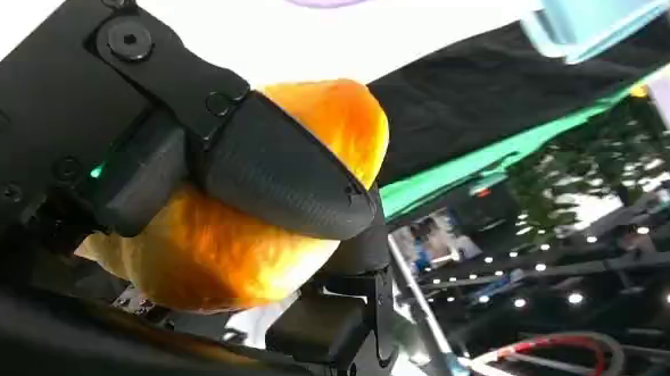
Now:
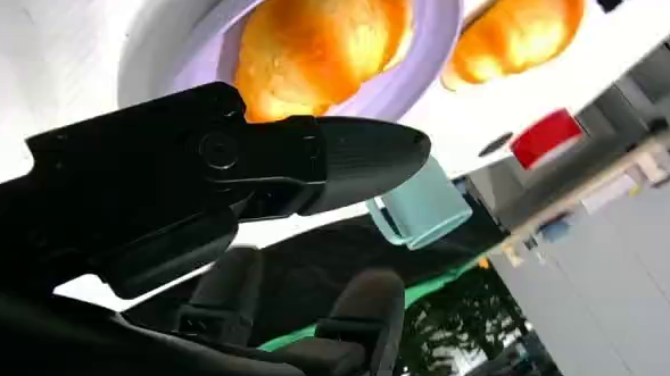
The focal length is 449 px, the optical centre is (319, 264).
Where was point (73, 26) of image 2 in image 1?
out of view
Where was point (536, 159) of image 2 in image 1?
out of view
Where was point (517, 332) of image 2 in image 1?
[664, 176]
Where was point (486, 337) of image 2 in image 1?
[623, 182]
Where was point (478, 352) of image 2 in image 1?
[612, 199]
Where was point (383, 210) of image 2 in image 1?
[539, 12]
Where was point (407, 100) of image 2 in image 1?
out of view
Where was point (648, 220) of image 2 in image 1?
out of view
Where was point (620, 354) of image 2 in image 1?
out of view
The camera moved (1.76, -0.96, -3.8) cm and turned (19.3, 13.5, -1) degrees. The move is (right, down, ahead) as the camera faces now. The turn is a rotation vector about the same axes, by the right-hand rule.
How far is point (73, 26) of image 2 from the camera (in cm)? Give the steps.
Same point in image 1: out of view, so can't triangulate
Depth ≈ 17.1 cm
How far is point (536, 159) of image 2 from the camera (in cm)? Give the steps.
Same point in image 1: out of view, so can't triangulate
Depth ≈ 67.7 cm
